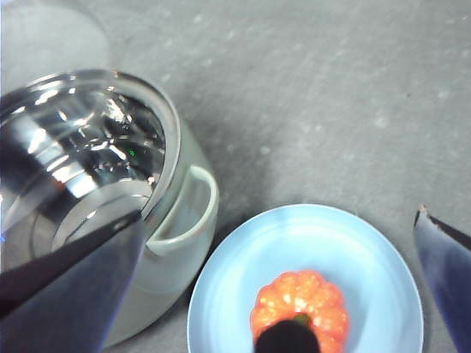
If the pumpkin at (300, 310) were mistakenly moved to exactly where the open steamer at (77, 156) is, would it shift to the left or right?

left

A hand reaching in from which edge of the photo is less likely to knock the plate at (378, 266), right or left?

left

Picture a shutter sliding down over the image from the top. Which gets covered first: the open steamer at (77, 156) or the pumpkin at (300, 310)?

the open steamer

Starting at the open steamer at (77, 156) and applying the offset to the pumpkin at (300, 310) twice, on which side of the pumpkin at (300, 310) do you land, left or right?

right

